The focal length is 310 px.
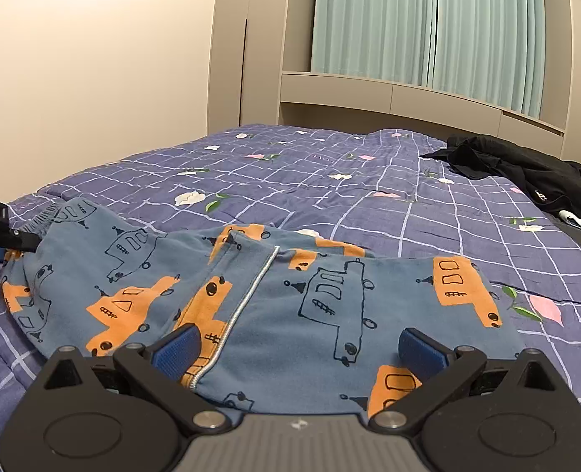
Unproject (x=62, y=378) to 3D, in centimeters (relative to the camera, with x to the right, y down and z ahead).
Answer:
(-6.6, 3.9, 6.3)

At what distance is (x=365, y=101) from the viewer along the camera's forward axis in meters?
1.669

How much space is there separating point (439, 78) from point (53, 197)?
226.0 centimetres

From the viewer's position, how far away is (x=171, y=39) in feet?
4.873

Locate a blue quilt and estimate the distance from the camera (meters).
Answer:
(380, 200), 0.400 meters

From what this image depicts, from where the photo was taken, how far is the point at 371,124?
1.788 meters

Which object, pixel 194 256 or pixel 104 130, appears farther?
pixel 104 130

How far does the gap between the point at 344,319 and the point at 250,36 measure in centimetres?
208.3

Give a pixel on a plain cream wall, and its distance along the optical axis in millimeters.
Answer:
(89,71), 1086 millimeters

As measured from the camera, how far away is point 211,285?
0.179 meters

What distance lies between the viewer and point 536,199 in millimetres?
672

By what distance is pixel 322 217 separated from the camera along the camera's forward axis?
0.341 metres

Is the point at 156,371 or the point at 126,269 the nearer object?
the point at 156,371

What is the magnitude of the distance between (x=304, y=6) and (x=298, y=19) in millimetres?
166

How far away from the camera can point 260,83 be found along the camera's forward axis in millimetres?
1824

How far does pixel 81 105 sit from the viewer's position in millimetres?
1122

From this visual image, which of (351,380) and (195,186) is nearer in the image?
(351,380)

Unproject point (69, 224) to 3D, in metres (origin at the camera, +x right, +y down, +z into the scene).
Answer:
(-0.205, -0.014, 0.233)

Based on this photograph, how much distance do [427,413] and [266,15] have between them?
84.91 inches
